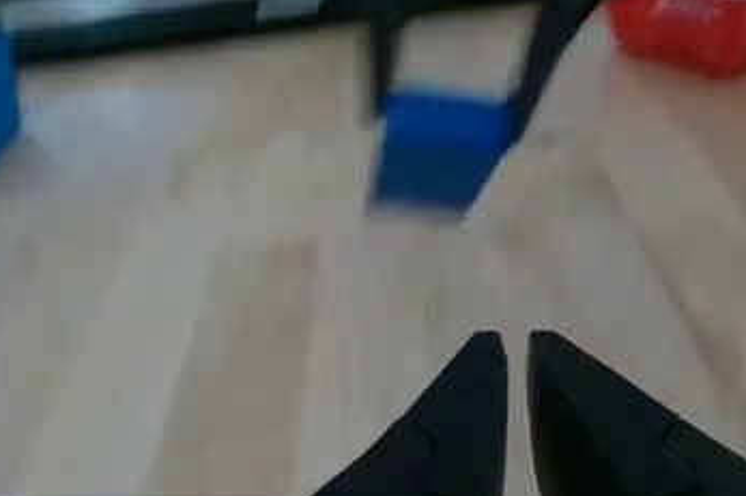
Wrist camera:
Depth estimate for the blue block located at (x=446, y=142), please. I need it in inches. 7.4 in
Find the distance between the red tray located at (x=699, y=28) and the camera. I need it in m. 0.397 m
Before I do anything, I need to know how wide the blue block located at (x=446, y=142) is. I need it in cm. 3.2 cm
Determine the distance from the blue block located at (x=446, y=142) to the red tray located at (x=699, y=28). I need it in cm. 27.2 cm
